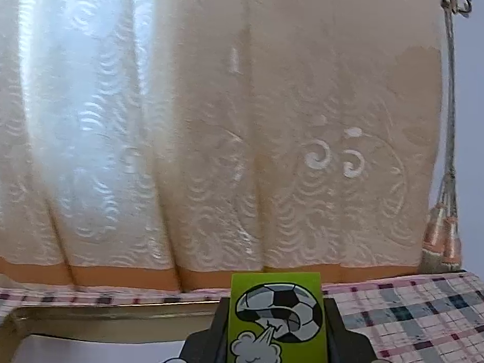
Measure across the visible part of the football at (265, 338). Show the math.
Physical size ≈ 3.2 cm
Edges: (226, 339), (326, 338)
Size in the image = √((326 − 226)² + (339 − 338)²) = 100 px
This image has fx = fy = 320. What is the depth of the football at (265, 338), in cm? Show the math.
Distance from the camera = focal length × physical size ÷ size in the image = 320 × 3.2 ÷ 100 = 10.2 cm
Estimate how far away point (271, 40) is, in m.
0.254
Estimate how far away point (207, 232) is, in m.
0.332
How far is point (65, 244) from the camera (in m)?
0.322
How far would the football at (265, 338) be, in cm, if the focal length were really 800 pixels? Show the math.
Distance from the camera = focal length × physical size ÷ size in the image = 800 × 3.2 ÷ 100 = 25.6 cm
